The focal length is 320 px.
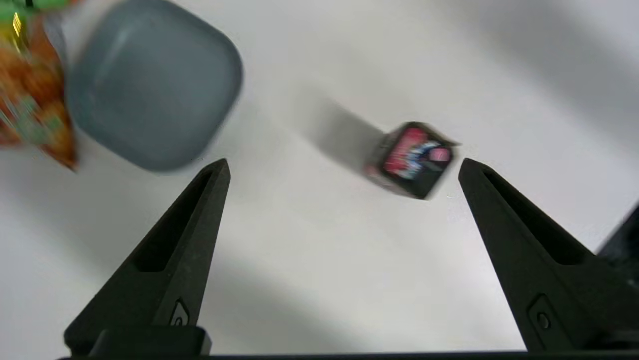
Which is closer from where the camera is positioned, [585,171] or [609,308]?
[609,308]

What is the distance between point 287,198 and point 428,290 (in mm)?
156

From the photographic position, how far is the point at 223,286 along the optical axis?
29.9 centimetres

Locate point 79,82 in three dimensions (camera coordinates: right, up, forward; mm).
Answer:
(-219, 91, 285)

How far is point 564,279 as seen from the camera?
7.2cm

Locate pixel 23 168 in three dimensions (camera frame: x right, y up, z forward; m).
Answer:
(-0.281, 0.015, 0.298)

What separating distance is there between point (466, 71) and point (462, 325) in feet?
0.777

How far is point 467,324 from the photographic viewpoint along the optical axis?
0.299 meters

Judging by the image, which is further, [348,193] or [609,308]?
[348,193]

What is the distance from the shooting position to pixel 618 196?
0.298m

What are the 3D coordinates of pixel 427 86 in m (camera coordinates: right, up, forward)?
(0.096, 0.091, 0.298)

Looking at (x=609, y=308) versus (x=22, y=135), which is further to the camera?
(x=22, y=135)

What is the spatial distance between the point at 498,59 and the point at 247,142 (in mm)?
246

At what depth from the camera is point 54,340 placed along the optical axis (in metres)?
0.299

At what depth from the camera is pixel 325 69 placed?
298mm

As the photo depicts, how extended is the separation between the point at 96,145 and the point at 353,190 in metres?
0.244

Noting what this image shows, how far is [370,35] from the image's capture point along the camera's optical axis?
0.978 feet

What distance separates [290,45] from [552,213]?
29.0 cm

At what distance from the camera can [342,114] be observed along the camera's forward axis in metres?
0.298

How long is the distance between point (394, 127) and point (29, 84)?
12.11 inches

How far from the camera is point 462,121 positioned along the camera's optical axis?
298 millimetres
